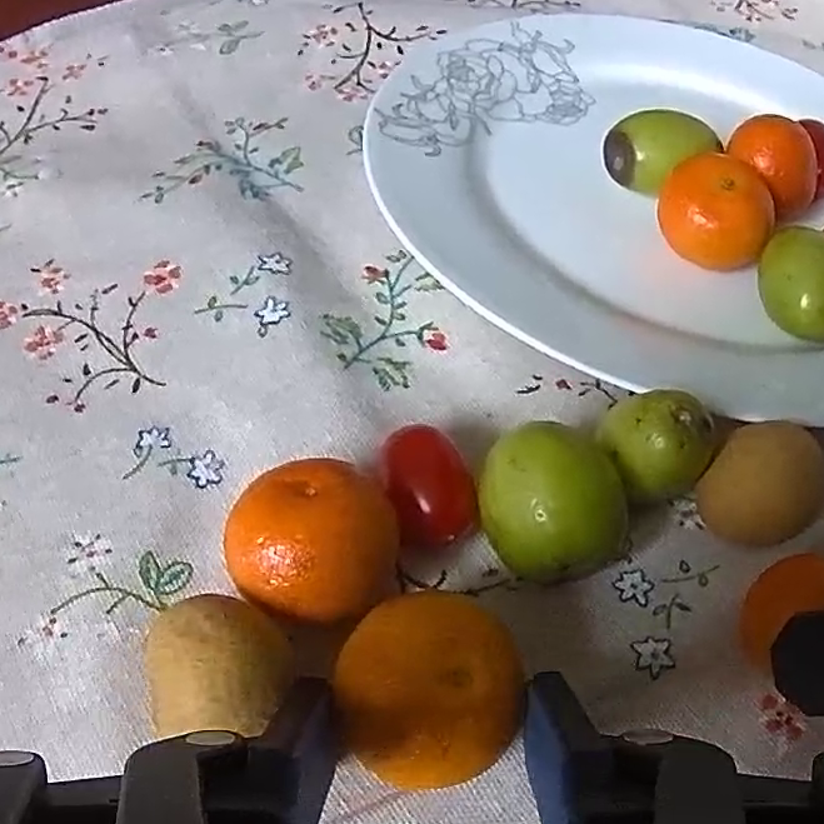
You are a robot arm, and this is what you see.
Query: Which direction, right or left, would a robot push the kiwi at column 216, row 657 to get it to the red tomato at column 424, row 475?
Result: right
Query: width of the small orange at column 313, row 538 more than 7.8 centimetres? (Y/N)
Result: N
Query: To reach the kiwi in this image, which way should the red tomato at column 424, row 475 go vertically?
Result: down
